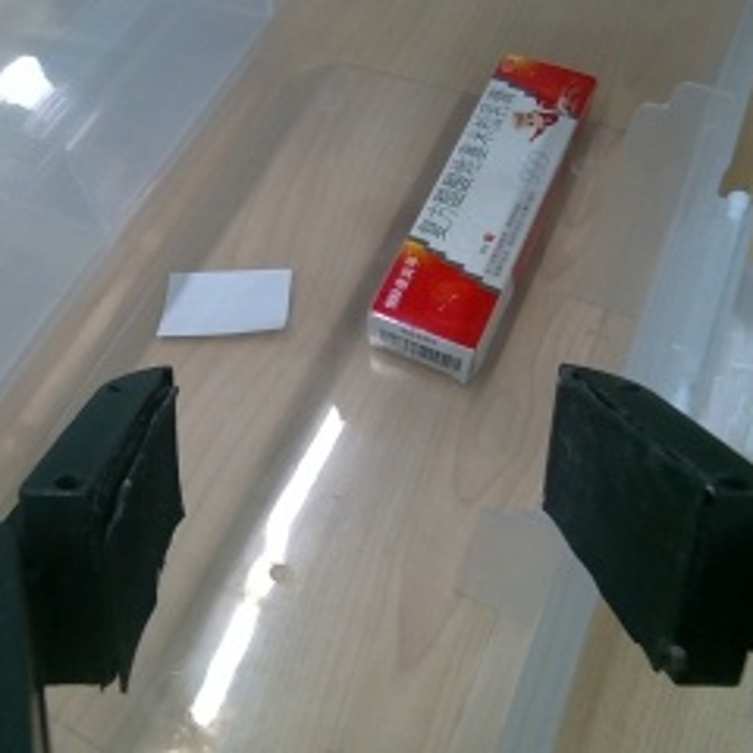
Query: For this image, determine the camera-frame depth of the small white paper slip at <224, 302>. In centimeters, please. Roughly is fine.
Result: I'd estimate 28 centimeters.
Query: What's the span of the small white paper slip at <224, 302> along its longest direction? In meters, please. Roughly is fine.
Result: About 0.05 meters, I think.
